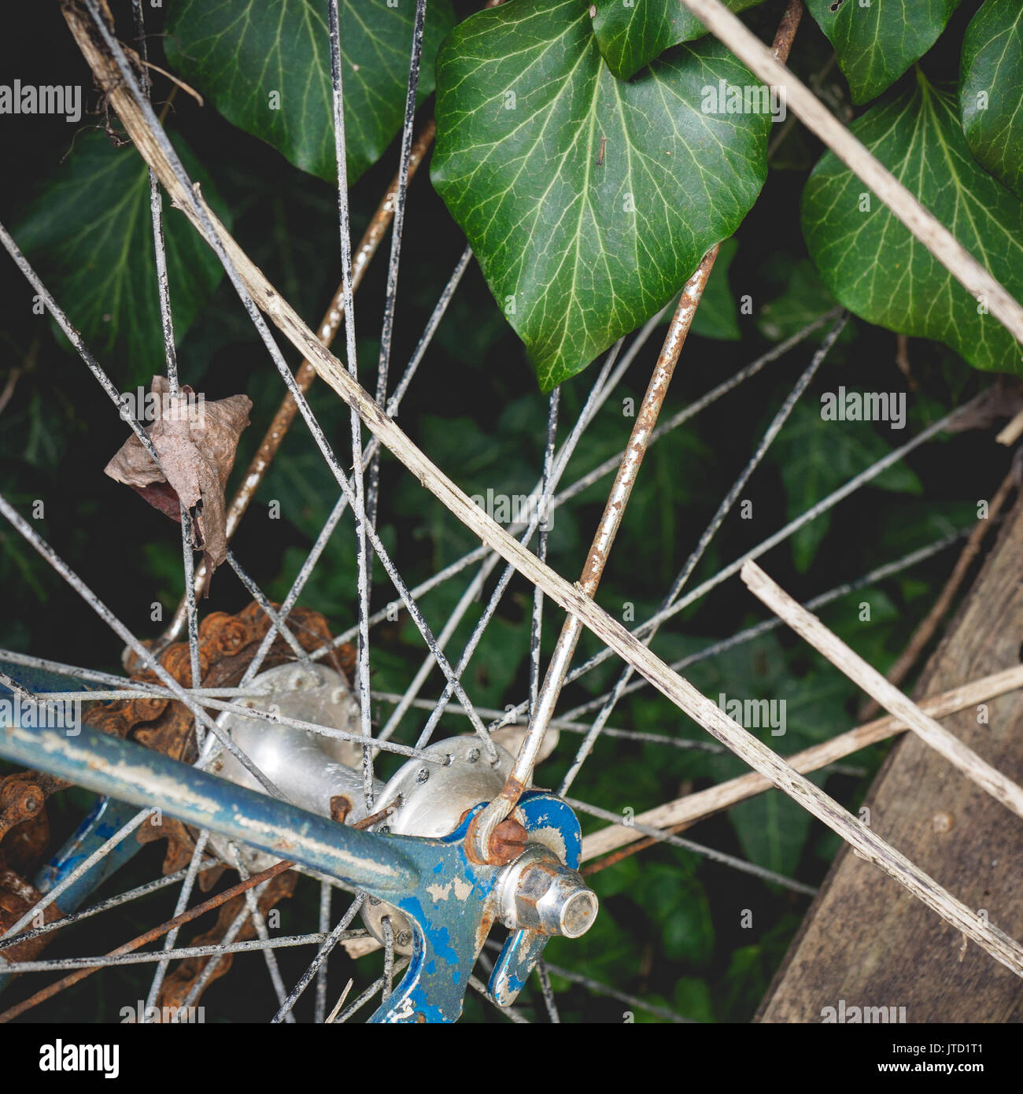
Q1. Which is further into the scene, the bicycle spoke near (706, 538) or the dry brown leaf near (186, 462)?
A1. the bicycle spoke

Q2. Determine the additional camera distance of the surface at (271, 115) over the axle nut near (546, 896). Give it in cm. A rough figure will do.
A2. about 7 cm

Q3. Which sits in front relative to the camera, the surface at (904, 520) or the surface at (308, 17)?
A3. the surface at (308, 17)

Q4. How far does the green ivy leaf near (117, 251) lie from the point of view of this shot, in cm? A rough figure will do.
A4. about 44 cm

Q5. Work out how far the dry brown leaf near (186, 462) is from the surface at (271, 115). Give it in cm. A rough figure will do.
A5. about 10 cm

